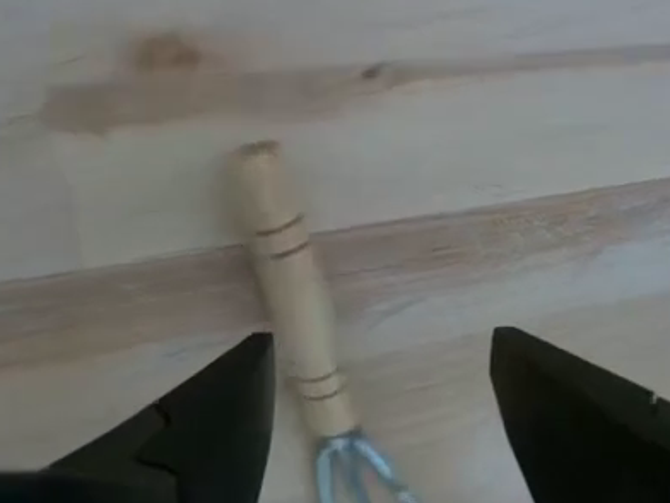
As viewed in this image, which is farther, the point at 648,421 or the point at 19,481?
the point at 648,421

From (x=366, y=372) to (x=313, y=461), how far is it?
1.54 inches

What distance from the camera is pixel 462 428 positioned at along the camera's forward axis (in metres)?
0.225

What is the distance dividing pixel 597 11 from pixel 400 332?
128mm

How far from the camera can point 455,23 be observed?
6.67 inches

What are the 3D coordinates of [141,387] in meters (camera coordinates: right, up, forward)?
(-0.060, -0.042, 0.170)

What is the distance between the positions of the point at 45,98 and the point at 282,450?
0.446 ft

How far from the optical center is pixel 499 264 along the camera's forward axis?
0.205m

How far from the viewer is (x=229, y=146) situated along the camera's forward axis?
15.7 cm

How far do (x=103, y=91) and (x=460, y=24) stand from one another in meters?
0.106

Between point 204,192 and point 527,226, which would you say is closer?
point 204,192

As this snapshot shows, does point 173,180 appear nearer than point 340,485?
Yes

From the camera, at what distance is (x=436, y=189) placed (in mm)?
185

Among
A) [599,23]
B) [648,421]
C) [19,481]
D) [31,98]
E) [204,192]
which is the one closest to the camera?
[19,481]

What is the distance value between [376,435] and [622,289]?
120 millimetres

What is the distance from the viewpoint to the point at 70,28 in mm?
134

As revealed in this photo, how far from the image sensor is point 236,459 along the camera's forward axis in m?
0.079

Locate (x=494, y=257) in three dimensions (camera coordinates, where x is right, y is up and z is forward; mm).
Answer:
(58, -2, 203)

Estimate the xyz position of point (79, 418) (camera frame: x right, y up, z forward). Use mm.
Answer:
(-78, -51, 166)

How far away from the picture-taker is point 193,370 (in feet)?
0.573

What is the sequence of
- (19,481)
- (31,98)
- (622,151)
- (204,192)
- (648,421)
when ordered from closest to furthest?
(19,481) → (648,421) → (31,98) → (204,192) → (622,151)

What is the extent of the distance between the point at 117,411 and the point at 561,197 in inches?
6.70

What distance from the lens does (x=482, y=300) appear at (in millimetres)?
208
